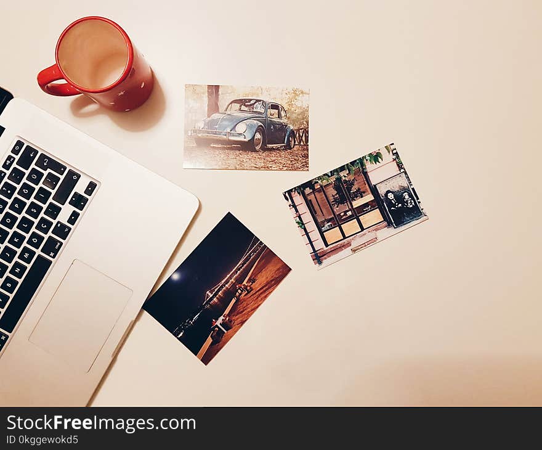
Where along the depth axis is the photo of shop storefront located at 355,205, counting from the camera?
It's about 65.1 centimetres away.

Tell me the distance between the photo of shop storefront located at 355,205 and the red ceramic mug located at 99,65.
Best guess: 33.6 centimetres.

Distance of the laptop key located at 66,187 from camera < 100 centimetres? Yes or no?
Yes.

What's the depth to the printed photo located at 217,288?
63.5 centimetres, roughly.

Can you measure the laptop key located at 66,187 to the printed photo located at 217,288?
My estimate is 20.3 centimetres.

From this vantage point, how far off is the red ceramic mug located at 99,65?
The depth is 61.0 centimetres.

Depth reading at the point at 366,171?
It's about 64.6 centimetres away.

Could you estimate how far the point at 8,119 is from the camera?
The camera is 60.5 centimetres from the point at 8,119.

